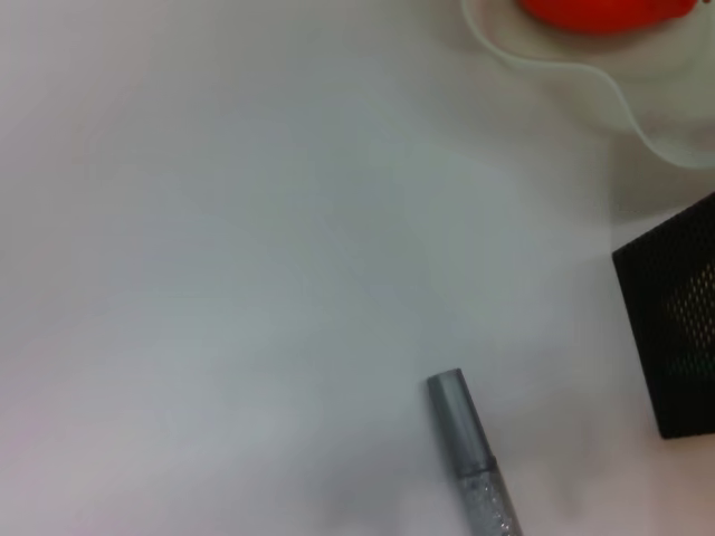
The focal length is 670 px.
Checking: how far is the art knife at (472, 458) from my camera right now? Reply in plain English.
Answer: The art knife at (472, 458) sits 8.4 in from the camera.
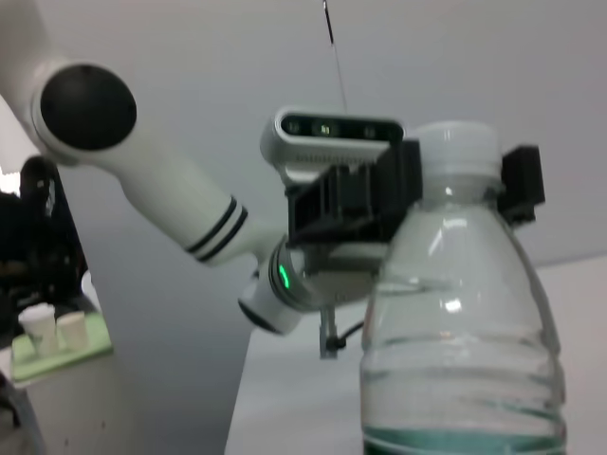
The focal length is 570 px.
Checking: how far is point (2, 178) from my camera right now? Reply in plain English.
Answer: Point (2, 178) sits 161.8 in from the camera.
